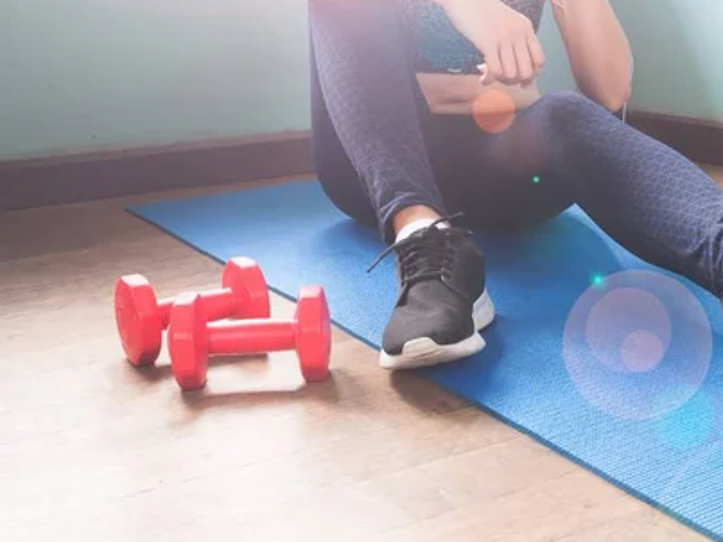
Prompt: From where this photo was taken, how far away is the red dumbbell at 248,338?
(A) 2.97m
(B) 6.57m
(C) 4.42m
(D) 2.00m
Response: D

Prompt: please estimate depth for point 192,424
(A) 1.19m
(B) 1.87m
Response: B

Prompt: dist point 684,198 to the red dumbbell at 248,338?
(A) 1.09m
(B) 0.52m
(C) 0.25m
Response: B

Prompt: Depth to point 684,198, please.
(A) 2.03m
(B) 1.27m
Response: A

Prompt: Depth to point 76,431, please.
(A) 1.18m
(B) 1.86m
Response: B

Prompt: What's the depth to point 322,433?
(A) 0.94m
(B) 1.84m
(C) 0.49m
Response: B

